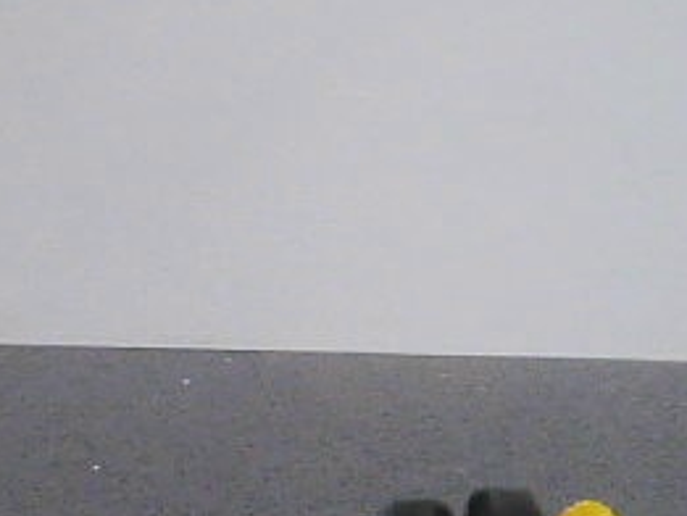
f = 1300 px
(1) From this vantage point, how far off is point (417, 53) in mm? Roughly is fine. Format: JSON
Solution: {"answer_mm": 642}
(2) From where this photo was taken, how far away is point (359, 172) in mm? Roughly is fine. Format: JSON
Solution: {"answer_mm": 658}
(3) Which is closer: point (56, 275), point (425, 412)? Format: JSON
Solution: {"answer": "point (425, 412)"}
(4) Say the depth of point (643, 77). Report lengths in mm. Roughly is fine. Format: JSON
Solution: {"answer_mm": 638}
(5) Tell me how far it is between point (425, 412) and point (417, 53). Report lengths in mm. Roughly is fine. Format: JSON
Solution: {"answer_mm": 181}
